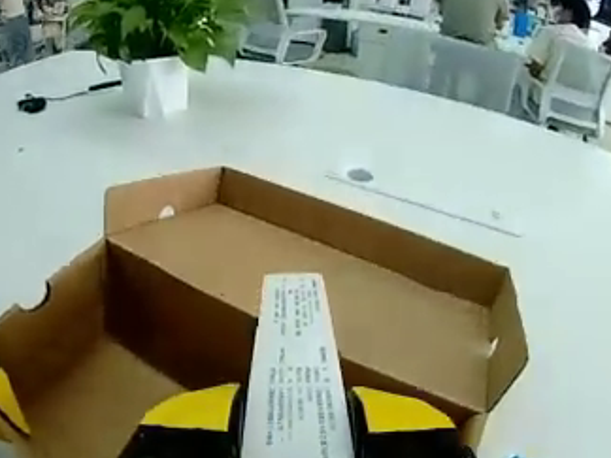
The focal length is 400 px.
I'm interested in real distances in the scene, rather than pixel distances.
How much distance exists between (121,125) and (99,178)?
233mm

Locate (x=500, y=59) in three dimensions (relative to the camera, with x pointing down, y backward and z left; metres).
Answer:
(-0.532, -1.083, -0.633)

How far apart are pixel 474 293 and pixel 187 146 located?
0.51 meters

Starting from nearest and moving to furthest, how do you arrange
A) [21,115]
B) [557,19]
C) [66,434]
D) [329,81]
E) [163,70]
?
[66,434], [163,70], [21,115], [329,81], [557,19]

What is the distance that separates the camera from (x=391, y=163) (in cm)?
64.0

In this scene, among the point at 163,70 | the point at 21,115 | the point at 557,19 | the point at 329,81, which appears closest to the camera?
the point at 163,70

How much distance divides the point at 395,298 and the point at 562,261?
0.31 m

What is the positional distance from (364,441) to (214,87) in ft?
3.26

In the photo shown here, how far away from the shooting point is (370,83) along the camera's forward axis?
3.495 feet

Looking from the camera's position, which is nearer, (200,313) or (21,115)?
(200,313)

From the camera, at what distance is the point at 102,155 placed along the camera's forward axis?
0.61 metres

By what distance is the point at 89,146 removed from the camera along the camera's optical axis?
0.64m

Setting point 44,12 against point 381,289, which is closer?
point 381,289

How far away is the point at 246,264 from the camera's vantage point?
0.985 ft

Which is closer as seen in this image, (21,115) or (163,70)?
(163,70)

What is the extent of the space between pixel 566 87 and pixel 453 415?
2502 millimetres

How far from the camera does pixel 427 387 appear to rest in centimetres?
20.3

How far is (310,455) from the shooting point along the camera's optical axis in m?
0.08

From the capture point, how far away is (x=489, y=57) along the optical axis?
1104mm

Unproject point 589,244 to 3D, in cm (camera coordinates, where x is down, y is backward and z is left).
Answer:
(2.6, -48.8, -42.6)

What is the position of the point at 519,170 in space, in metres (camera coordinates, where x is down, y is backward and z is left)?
(-0.106, -0.670, -0.405)

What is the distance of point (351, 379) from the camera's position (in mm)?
219

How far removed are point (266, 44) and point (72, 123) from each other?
211.8 cm
